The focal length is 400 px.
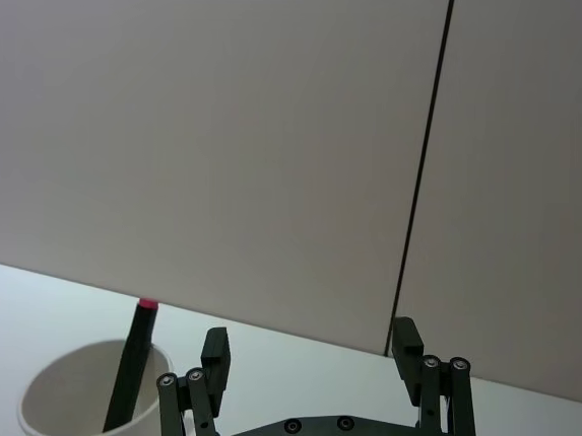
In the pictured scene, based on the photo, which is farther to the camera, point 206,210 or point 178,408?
point 206,210

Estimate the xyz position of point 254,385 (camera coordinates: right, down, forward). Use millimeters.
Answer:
(-38, 174, 413)

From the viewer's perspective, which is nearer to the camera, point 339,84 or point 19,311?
point 339,84

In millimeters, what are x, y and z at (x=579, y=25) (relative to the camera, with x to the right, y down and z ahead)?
(219, -147, 296)

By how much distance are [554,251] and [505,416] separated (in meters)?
0.17

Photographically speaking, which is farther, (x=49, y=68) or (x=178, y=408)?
(x=49, y=68)

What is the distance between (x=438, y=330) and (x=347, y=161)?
0.689ft

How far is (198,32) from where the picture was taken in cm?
39.2

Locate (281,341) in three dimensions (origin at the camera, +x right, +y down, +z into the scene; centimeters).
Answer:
(-1.1, 14.8, 47.9)

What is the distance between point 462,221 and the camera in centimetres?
38.0

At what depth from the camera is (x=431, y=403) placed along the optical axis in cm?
13.0

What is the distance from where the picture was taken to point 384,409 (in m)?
0.39

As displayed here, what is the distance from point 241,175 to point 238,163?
0.01m

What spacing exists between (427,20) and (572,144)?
160 millimetres

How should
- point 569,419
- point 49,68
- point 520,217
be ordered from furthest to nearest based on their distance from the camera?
1. point 49,68
2. point 569,419
3. point 520,217

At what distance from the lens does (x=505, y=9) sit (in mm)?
308

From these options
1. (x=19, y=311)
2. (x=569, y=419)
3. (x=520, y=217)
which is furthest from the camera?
(x=19, y=311)

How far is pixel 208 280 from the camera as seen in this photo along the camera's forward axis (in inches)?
19.75

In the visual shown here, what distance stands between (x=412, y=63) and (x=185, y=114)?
9.28 inches

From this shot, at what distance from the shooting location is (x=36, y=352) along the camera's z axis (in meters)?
0.44

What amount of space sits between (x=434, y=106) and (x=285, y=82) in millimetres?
140

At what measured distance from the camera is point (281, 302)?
0.48 metres

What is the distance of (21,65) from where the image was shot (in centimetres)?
46.5
